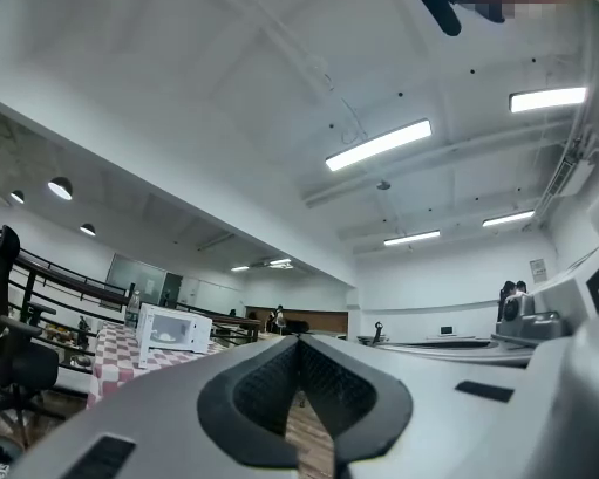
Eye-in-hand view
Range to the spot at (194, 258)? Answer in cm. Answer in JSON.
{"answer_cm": 645.0}
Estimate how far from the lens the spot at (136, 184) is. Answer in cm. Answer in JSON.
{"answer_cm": 149.8}
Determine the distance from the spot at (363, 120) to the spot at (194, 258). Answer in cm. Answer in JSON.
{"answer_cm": 712.4}
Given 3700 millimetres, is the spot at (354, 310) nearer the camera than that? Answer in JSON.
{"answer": false}
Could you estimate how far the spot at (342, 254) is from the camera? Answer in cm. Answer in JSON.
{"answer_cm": 486.6}
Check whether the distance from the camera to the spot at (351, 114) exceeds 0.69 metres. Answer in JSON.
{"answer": true}
